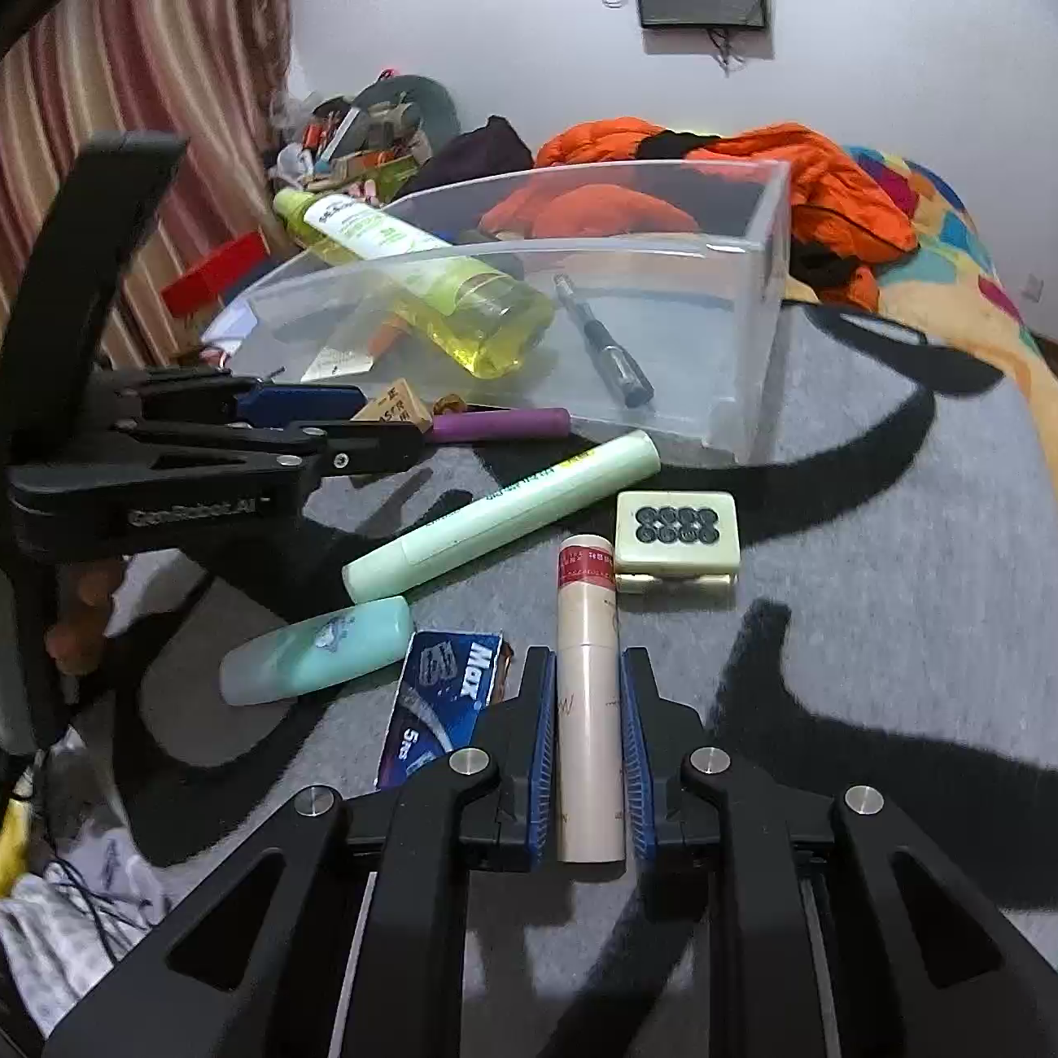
> Quick one: depth of the black pen at x=618, y=369? I need it in centimeters. Round it. Leave out the unit.
16
> Can you tell how far the blue Max box at x=451, y=677 is from the camera? I need it in centimeters. Round it. Leave out the unit.
12
> The pale green marker at x=609, y=468, length end to end? I need it in centimeters. Round it. Leave out the unit.
10
> Estimate the distance from the camera to the orange jacket at x=844, y=211. I need it in centimeters. Round it. Leave out the unit.
54
